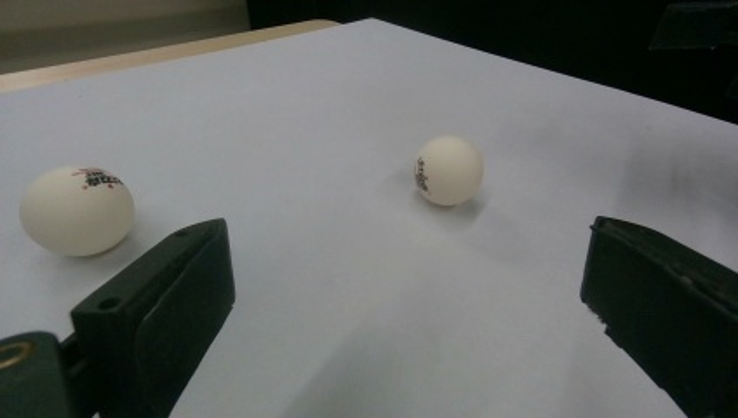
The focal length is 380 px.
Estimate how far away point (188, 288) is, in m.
0.068
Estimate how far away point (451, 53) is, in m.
0.466
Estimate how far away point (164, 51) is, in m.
0.434
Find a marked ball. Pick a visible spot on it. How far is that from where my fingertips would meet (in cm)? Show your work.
Where the fingertips would meet: pixel (401, 234), depth ≈ 11.4 cm
Marked ball: pixel (77, 211), depth ≈ 15.1 cm
Forward = object depth − fingertip depth = 15.1 − 11.4 = 3.7 cm
Right of the fingertips ≈ -12.7 cm
Down from the fingertips ≈ -0.7 cm
Straight-line distance = √(forward² + right² + down²) = √(3.7² + (-12.7)² + (-0.7)²) = 13.2 cm
